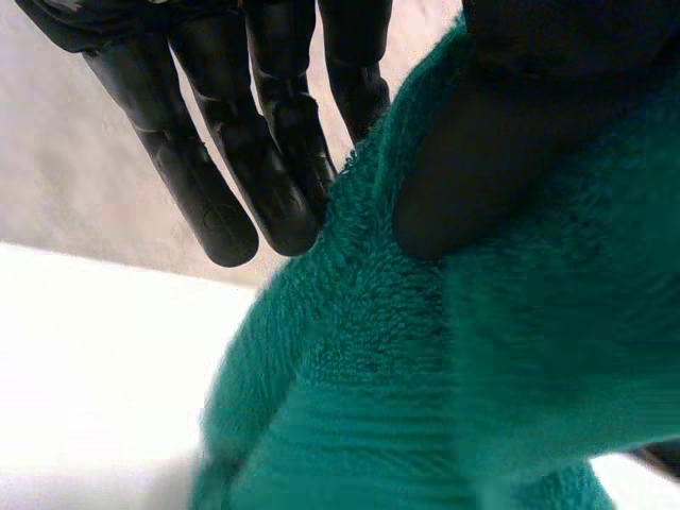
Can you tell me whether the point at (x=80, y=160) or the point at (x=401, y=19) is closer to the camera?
the point at (x=80, y=160)

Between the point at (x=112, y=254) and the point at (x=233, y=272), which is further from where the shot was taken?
the point at (x=233, y=272)

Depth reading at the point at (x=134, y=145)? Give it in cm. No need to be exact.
55 centimeters

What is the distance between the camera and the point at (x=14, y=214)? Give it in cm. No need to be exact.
50 centimeters

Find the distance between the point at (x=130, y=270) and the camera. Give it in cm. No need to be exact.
57 centimeters

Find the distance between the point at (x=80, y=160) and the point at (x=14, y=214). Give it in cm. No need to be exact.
10 centimeters

